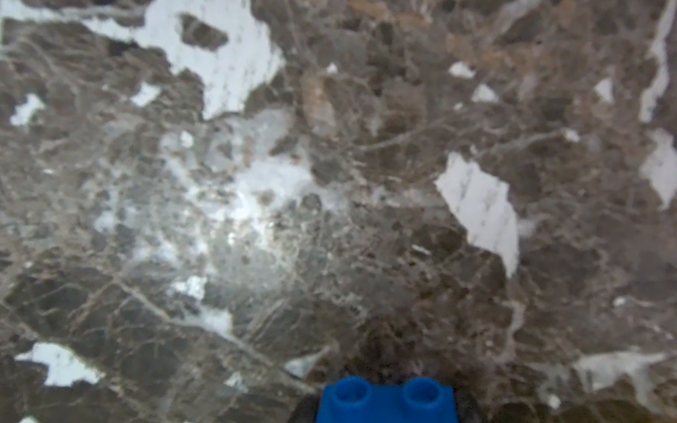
How far from the camera would you say the spot at (329, 108) is? A rough figure will do.
It's roughly 8 centimeters from the lens.
How far into the scene is the spot at (194, 352), counting from the camera? A rough figure will do.
It's roughly 10 centimeters from the lens.
Answer this for the image: the spot at (602, 23) closer to the camera than the spot at (519, 378)? (yes/no)
Yes
Is it more than 4 centimeters from the camera to the spot at (142, 223)? (yes/no)
Yes
What is the depth value of the spot at (151, 275)? A rough figure will do.
10 centimeters from the camera.
Looking at this photo, what's the depth of the spot at (263, 324)? A rough figure will do.
10 centimeters.
